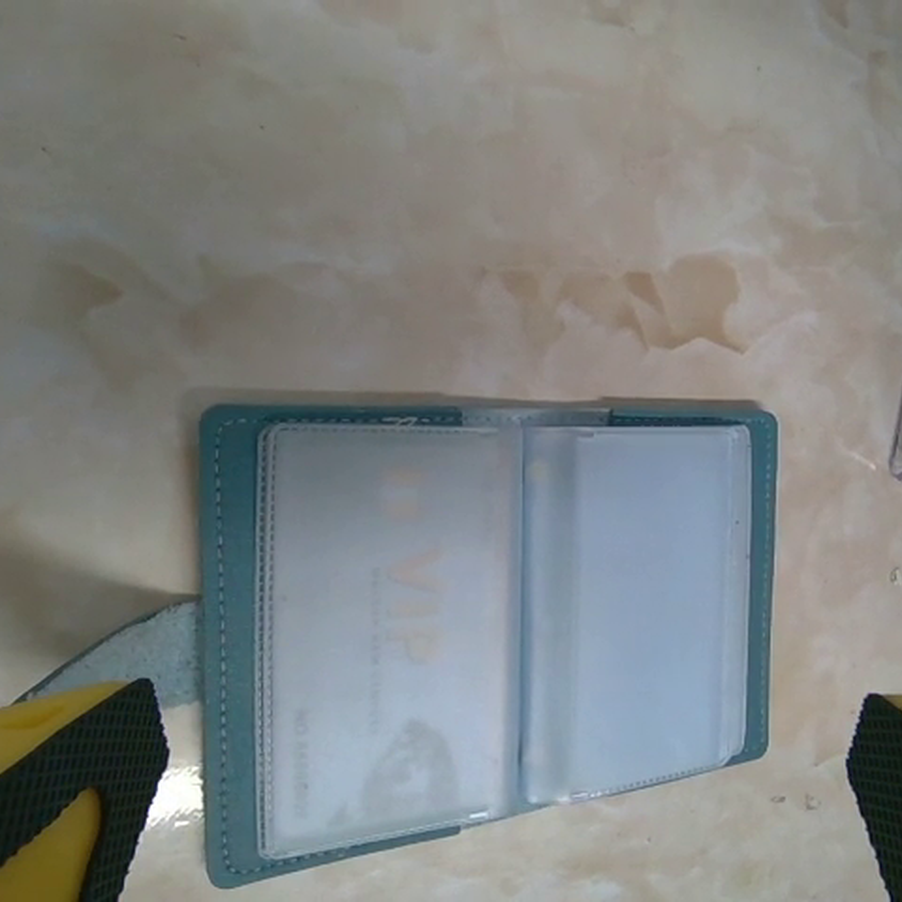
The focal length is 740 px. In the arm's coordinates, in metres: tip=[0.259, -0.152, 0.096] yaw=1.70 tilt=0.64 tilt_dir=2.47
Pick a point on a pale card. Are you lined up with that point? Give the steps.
Pale card: pixel (386, 641)
Going straight down, the gripper lands at: (346, 606)
Error right in the image ≈ 0.009 m
Error up in the image ≈ -0.008 m
Image right, in the arm's axes = (cos(yaw), sin(yaw)) = (cos(1.70), sin(1.70)) = (-0.129, 0.992)
Image up, in the arm's axes = (-sin(yaw), cos(yaw)) = (-0.992, -0.129)
Move = error right × image right + error up × image up = 0.009 × (-0.129, 0.992) + (-0.008) × (-0.992, -0.129) = (0.007, 0.010) m
New position = tip + move = (0.259, -0.152) + (0.007, 0.010) = (0.266, -0.142) m
Length of the move = √(0.007² + 0.010²) = 0.012 m
Lined up (within 0.02 m)? 0.012 < 0.02, so yes
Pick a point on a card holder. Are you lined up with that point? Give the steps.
Card holder: pixel (487, 641)
Going straight down, the gripper lands at: (346, 606)
Error right in the image ≈ 0.034 m
Error up in the image ≈ -0.011 m
Image right, in the arm's axes = (cos(yaw), sin(yaw)) = (cos(1.70), sin(1.70)) = (-0.129, 0.992)
Image up, in the arm's axes = (-sin(yaw), cos(yaw)) = (-0.992, -0.129)
Move = error right × image right + error up × image up = 0.034 × (-0.129, 0.992) + (-0.011) × (-0.992, -0.129) = (0.007, 0.035) m
New position = tip + move = (0.259, -0.152) + (0.007, 0.035) = (0.266, -0.117) m
Length of the move = √(0.007² + 0.035²) = 0.036 m
Lined up (within 0.02 m)? 0.036 ≥ 0.02, so no
